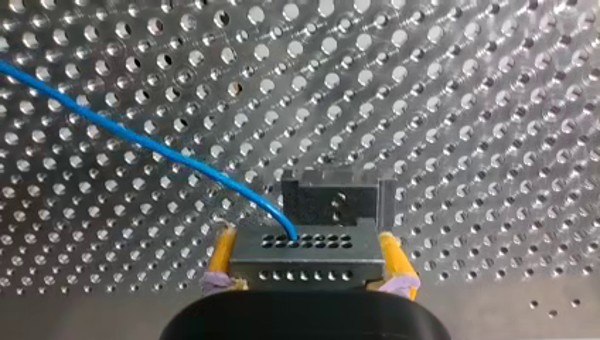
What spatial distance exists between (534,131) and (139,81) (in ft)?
0.799

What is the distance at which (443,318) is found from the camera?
1.083ft

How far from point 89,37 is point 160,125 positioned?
64 mm

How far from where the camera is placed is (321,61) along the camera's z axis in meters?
0.252

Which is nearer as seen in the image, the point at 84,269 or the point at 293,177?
the point at 293,177

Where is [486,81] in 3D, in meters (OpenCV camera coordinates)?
(0.107, -0.058, 0.249)

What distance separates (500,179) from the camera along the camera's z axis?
0.904ft

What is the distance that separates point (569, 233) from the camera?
28.9 cm

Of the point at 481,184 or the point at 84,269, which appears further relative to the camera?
the point at 84,269

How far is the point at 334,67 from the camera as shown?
0.827 ft

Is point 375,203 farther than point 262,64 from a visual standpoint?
No

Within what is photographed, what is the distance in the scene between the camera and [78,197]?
31.1cm

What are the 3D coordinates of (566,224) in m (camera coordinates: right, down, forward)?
(0.178, 0.029, 0.287)

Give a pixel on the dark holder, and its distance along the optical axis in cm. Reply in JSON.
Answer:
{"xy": [338, 203], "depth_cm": 16.3}

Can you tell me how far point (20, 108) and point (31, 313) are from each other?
188 millimetres

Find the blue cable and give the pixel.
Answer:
(140, 142)

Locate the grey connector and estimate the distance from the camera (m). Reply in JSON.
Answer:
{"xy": [304, 267], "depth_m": 0.114}

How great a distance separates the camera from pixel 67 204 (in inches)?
12.26

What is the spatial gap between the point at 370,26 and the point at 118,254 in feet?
0.805

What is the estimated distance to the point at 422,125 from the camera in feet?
0.865
